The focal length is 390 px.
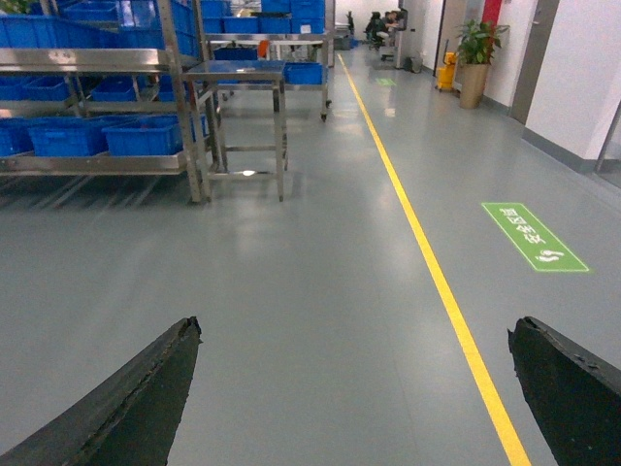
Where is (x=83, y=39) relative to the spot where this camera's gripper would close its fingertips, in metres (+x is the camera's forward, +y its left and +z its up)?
(2.069, 1.312, 1.155)

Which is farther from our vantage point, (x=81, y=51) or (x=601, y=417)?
(x=81, y=51)

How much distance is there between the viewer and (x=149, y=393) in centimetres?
7.5

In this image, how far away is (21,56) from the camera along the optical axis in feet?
6.267

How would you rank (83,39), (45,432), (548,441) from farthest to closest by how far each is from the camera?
(83,39) → (548,441) → (45,432)

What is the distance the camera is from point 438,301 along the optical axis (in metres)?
1.670

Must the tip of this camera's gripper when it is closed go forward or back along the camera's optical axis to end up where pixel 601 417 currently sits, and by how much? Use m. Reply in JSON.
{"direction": "back", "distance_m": 0.027}

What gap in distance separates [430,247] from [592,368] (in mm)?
2051

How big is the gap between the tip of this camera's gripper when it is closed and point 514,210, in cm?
264.9

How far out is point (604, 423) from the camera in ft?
0.240

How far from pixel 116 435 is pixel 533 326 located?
0.301ft

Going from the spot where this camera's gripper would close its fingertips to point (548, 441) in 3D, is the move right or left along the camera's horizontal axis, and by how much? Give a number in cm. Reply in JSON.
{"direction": "right", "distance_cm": 4.3}

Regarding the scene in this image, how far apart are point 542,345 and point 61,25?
2.562 meters

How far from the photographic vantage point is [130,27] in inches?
90.77

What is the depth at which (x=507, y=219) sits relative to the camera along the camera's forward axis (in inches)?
91.77

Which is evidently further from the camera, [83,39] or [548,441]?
[83,39]

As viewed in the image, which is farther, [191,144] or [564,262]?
[191,144]

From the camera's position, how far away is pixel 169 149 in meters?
2.241

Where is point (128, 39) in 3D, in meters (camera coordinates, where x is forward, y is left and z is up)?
(2.330, 1.132, 1.216)

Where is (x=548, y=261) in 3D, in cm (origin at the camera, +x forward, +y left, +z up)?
(194.3, -115.7, -10.0)

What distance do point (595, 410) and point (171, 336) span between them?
0.290ft

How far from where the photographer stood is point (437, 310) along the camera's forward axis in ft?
5.315

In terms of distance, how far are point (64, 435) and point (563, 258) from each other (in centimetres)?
229.2

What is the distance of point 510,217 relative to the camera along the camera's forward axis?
7.691ft

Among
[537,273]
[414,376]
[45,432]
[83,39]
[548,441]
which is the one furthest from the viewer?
[83,39]

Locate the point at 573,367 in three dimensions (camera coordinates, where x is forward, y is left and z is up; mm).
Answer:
(81, -53, -26)
